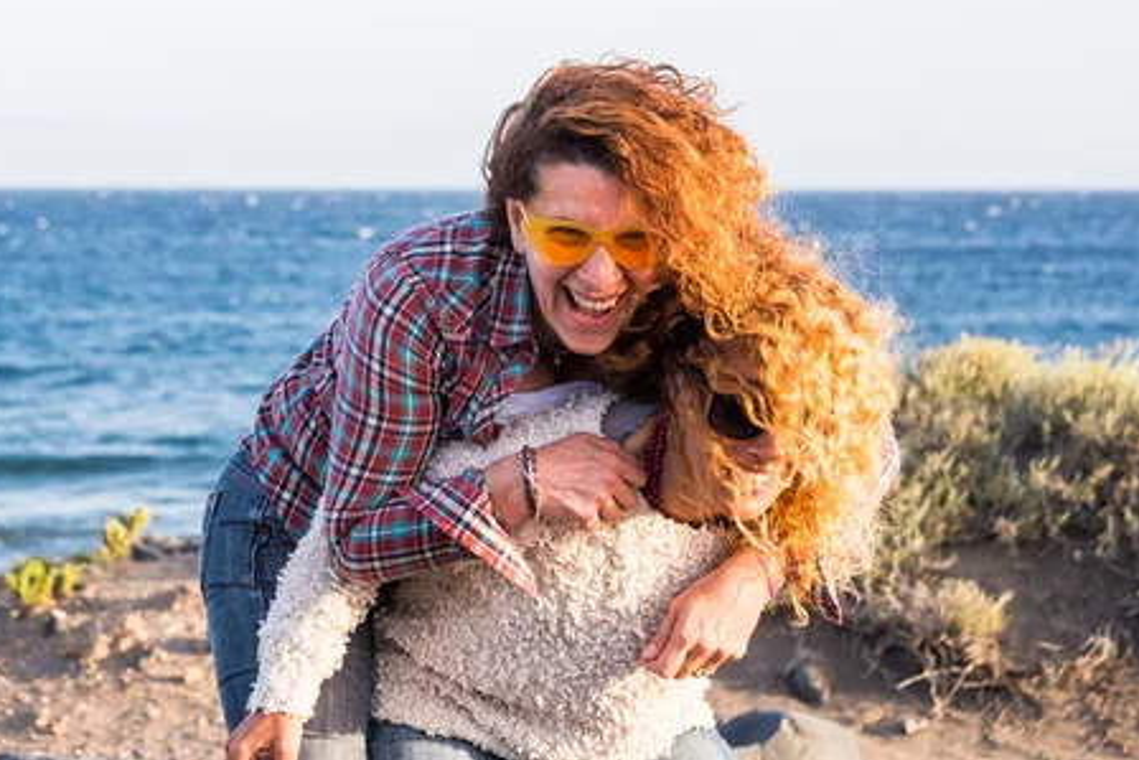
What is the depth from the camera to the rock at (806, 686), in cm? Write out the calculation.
Edge pixels: (786, 667), (830, 700)
Real size parallel to the image plane ≈ 20.8 cm
Size in pixels = √((830 − 786)² + (700 − 667)²) = 55 px
Focal length ≈ 1830 px
Distance = focal length × real size ÷ size in pixels = 1830 × 20.8 ÷ 55 = 692.1 cm
